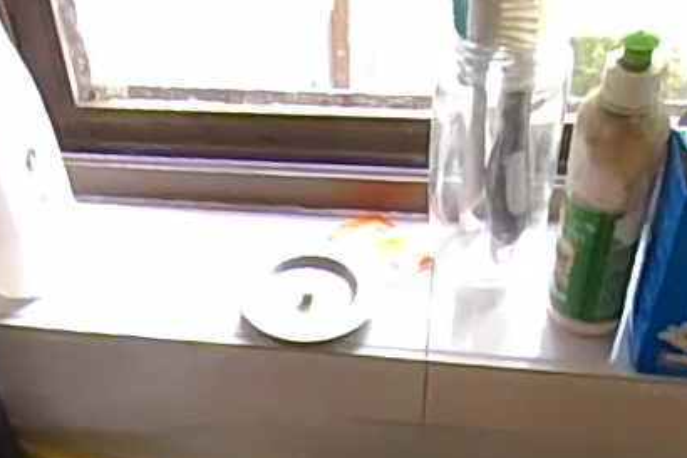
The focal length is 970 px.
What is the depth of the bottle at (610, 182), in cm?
51.4
